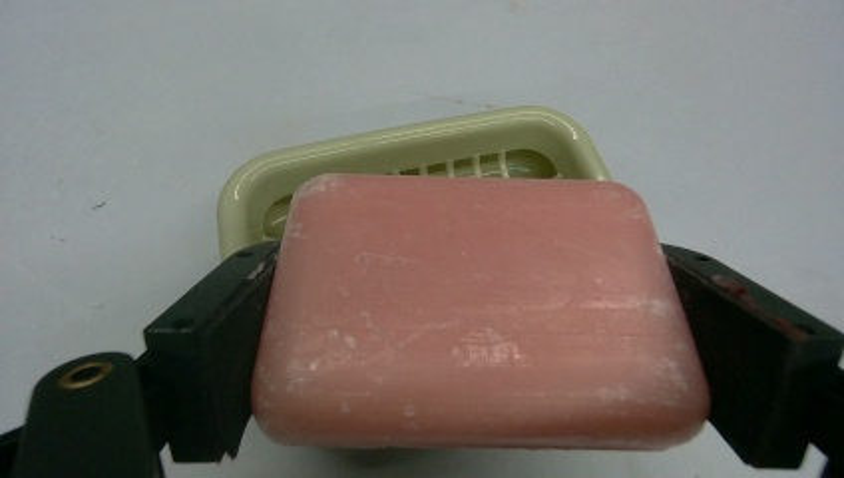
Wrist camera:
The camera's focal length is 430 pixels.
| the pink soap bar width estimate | 1.9 inches |
